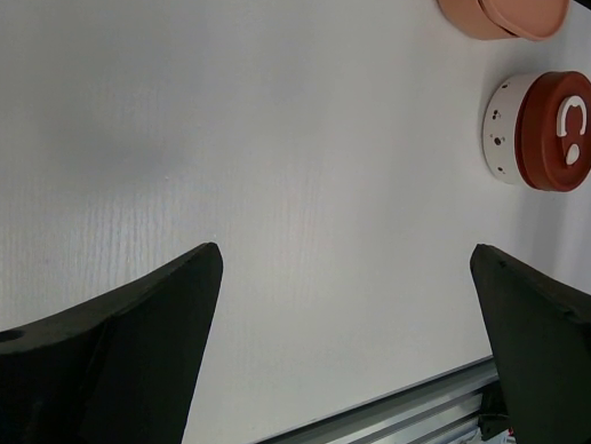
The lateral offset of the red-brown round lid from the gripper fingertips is 0.188 metres right.
